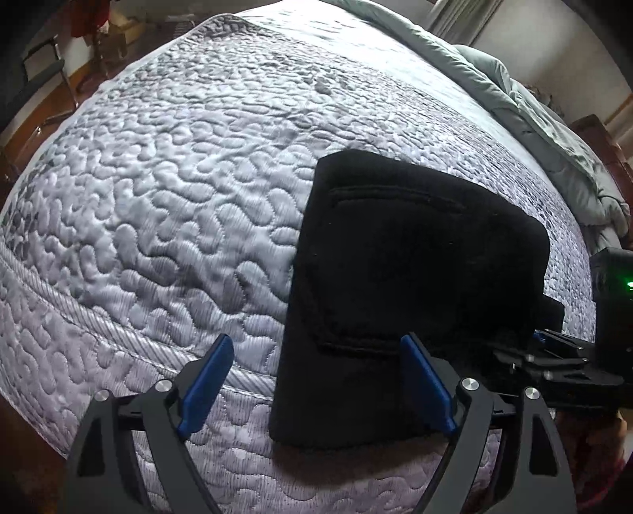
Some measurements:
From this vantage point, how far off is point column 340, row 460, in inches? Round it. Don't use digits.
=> five inches
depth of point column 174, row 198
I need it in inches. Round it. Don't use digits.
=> six inches
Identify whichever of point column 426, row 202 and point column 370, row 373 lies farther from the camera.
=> point column 426, row 202
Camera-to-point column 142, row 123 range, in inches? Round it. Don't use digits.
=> seven inches
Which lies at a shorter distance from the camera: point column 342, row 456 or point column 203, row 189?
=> point column 342, row 456
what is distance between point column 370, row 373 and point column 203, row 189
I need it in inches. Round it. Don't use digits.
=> seven inches
